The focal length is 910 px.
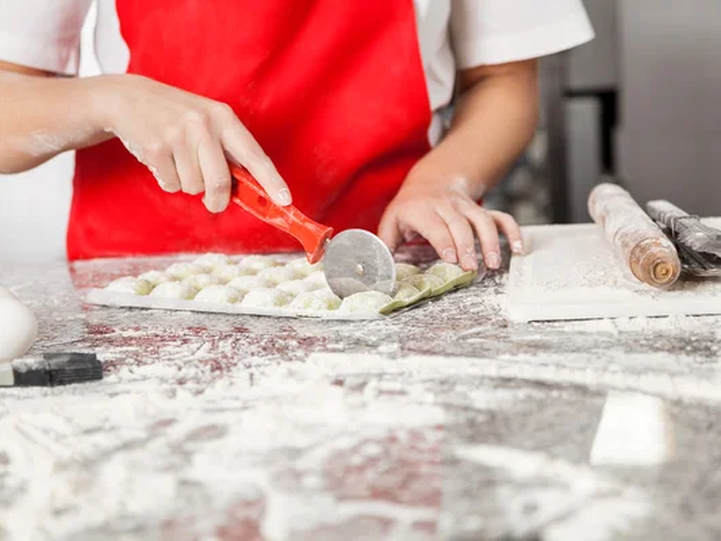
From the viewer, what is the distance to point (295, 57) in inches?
53.3

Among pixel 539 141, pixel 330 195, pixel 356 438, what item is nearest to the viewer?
pixel 356 438

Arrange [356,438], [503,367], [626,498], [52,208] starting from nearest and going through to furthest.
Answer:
[626,498] → [356,438] → [503,367] → [52,208]

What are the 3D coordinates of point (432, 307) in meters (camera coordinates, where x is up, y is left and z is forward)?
(-0.04, -0.07, 0.95)

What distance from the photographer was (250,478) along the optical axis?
0.52 meters

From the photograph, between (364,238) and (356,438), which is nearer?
(356,438)

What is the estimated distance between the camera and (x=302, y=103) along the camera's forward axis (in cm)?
137

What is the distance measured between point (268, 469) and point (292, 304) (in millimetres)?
421

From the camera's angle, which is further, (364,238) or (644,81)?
(644,81)

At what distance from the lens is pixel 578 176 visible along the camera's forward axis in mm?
3073

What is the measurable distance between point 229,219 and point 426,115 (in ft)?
1.12

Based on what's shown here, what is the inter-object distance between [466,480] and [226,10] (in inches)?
39.2

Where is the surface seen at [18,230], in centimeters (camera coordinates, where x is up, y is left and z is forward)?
(8, 68, 180)

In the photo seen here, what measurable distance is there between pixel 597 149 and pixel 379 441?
270cm

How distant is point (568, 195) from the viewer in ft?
10.0

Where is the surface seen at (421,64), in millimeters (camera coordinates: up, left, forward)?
(311, -92, 1371)

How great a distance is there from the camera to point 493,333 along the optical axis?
2.69 feet

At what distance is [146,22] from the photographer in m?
1.36

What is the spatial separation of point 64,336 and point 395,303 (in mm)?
338

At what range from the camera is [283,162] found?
54.3 inches

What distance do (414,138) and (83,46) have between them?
82 centimetres

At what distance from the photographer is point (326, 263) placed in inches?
38.5

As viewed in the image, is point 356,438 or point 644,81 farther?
point 644,81
